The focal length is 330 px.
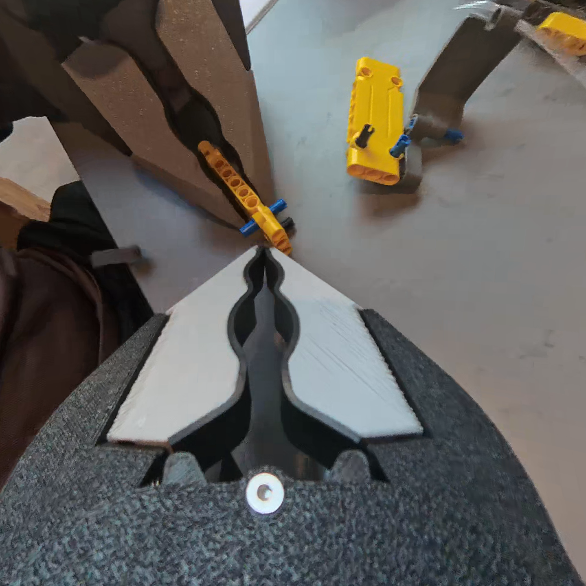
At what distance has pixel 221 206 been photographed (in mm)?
153

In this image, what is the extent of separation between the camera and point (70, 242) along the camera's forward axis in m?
0.321

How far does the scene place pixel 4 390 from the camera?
0.190 metres

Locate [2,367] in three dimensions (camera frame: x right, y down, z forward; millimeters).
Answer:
(-185, 47, 194)

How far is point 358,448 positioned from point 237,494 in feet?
0.083

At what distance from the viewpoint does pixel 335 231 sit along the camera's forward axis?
0.522ft

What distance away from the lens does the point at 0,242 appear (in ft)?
2.599

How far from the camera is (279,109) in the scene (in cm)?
19.0

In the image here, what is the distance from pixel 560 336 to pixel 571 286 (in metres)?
0.019

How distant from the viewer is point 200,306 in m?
0.097

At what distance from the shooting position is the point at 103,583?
0.136 feet

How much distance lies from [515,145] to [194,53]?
0.466ft

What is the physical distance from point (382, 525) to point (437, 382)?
3.7 cm

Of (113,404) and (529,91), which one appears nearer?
(113,404)

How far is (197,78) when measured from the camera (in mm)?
131

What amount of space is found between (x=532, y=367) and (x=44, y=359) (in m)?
0.275

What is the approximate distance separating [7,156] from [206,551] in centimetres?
203.9

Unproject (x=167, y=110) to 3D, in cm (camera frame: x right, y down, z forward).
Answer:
(-5.5, -7.8, 13.4)

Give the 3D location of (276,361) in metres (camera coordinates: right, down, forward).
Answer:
(-0.009, 0.030, 0.147)
